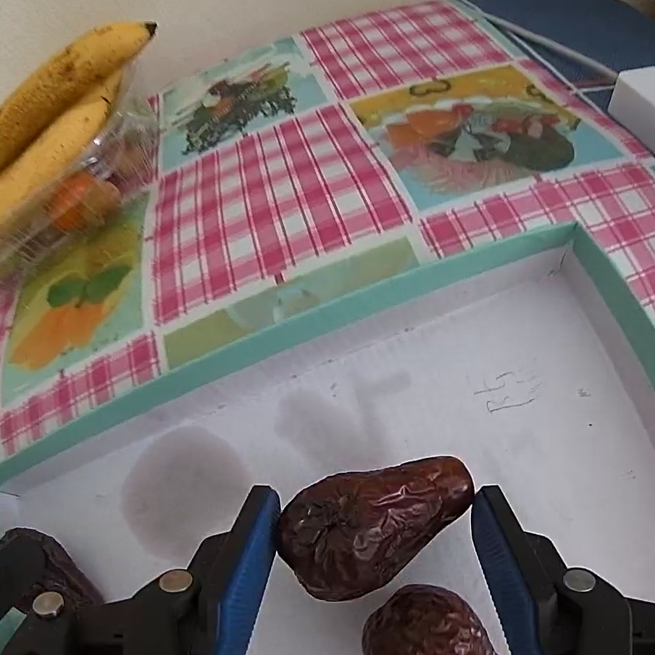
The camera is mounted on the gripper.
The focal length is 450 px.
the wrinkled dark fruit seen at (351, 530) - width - 2.8 centimeters
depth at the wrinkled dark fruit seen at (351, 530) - 10.1 centimeters
